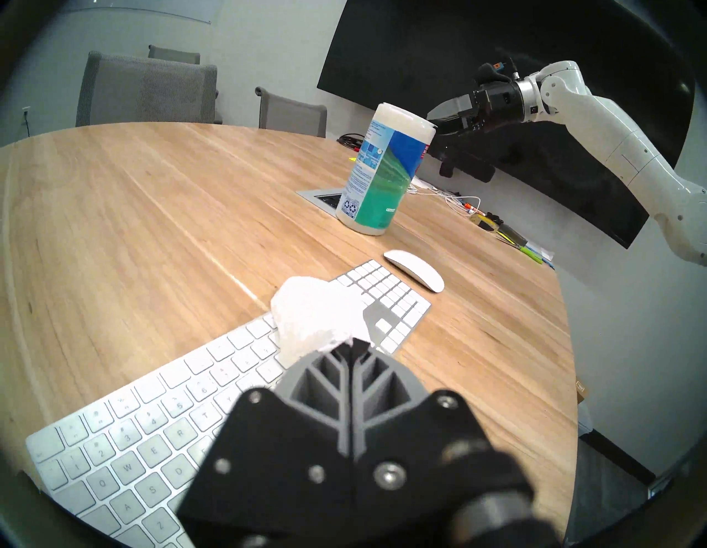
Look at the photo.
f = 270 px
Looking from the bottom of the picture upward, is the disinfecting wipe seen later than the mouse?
Yes.
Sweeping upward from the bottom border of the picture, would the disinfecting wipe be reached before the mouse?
No.
